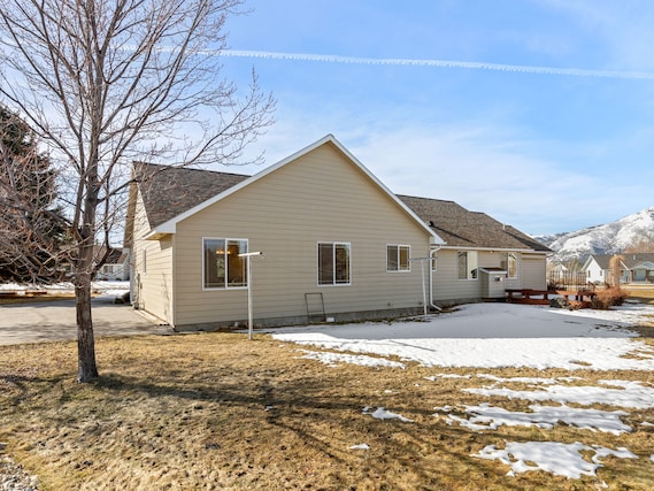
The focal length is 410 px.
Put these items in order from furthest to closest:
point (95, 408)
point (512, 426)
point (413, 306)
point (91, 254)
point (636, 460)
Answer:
point (413, 306)
point (91, 254)
point (95, 408)
point (512, 426)
point (636, 460)

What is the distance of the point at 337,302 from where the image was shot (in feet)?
45.2

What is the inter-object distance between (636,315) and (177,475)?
716 inches

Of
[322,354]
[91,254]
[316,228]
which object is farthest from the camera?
[316,228]

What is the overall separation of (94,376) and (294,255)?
7.36 meters

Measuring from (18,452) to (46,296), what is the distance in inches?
1084

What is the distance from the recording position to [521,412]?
4678 millimetres

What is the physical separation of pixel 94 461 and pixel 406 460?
107 inches

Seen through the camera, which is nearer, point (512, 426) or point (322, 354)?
point (512, 426)

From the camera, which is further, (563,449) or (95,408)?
(95,408)

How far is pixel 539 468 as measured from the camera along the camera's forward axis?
3336 mm

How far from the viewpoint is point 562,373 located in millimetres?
6717

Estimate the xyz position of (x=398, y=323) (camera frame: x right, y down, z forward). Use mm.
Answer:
(2278, 2491, 12971)

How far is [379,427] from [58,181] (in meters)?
5.70

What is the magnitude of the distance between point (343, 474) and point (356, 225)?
37.2 ft

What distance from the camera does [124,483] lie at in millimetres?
3251

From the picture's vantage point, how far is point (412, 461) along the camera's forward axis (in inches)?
137

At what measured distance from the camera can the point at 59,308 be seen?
17.9m

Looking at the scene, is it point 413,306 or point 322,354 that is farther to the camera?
point 413,306

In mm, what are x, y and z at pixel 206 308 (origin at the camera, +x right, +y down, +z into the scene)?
(-3333, 1752, 11452)

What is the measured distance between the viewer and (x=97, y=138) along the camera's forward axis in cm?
580

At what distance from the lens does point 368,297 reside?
47.6ft

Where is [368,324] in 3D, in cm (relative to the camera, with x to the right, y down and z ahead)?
(130, 247, 1270)
